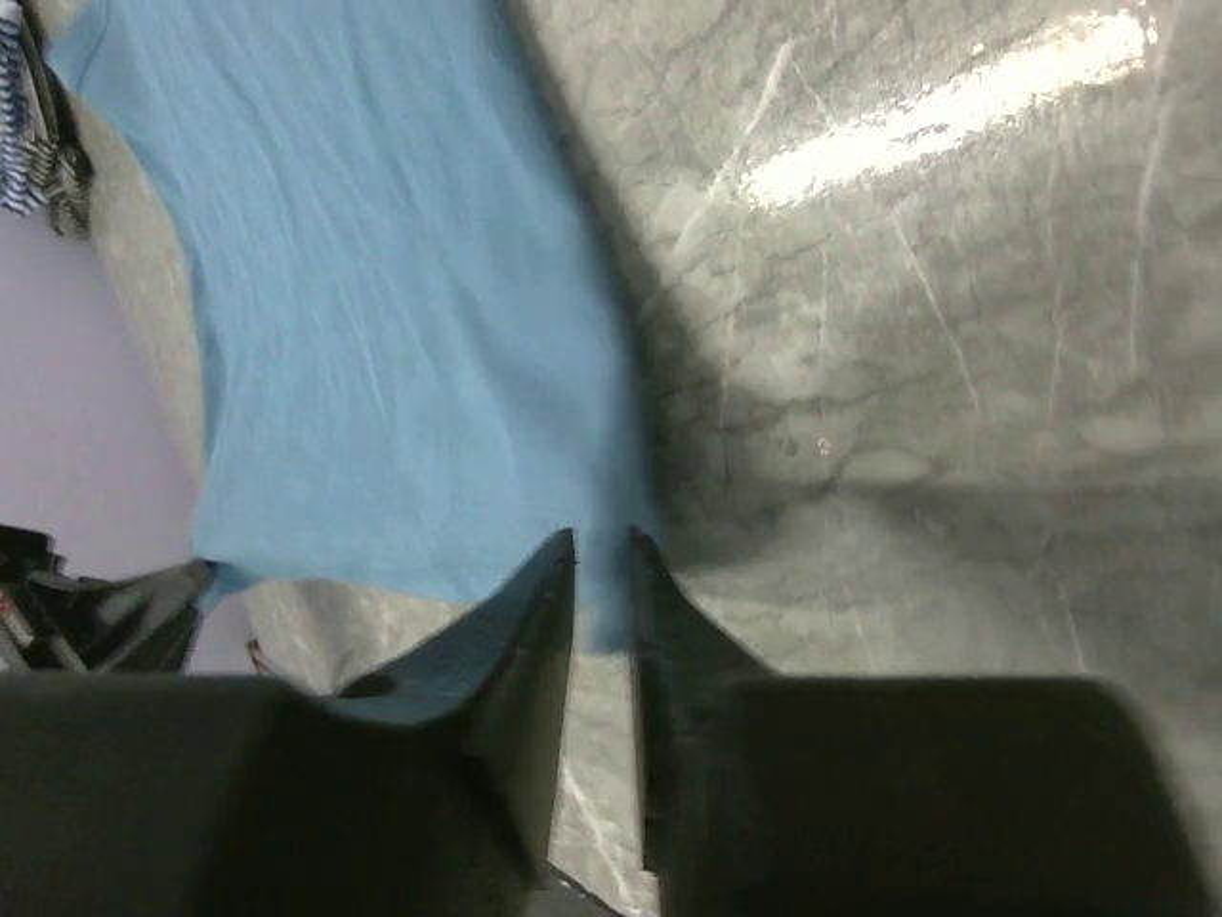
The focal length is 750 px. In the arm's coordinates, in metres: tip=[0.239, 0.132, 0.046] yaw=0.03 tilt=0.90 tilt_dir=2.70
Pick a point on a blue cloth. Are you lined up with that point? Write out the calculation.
Blue cloth: at (422, 409)
Going straight down, the gripper lands at: (731, 481)
Offset right in the picture ≈ -0.123 m
Offset up in the picture ≈ -0.021 m (measured parallel to the ground, though from here the point appears above the landing spot)
Picture right, in the arm's axes = (cos(yaw), sin(yaw)) = (cos(0.03), sin(0.03)) = (1.000, 0.030)
Picture up, in the arm's axes = (-sin(yaw), cos(yaw)) = (-0.030, 1.000)
Move = offset right × picture right + offset up × picture up = -0.123 × (1.000, 0.030) + (-0.021) × (-0.030, 1.000) = (-0.122, -0.025) m
New position = tip + move = (0.239, 0.132) + (-0.122, -0.025) = (0.117, 0.107) m
Length of the move = √((-0.122)² + (-0.025)²) = 0.125 m
Lined up (within 0.02 m)? 0.125 ≥ 0.02, so no
